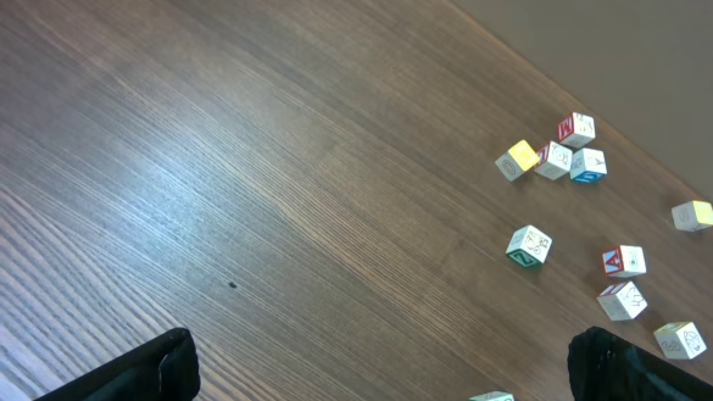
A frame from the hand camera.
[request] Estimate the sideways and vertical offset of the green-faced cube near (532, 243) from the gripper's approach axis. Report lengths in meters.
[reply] Move the gripper 0.145 m to the right and 0.137 m down.
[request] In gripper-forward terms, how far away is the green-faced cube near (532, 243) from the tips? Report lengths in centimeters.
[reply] 27.8 cm along the approach axis.
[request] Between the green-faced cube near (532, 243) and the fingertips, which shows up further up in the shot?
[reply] In the shot, the green-faced cube near (532, 243) appears further up.
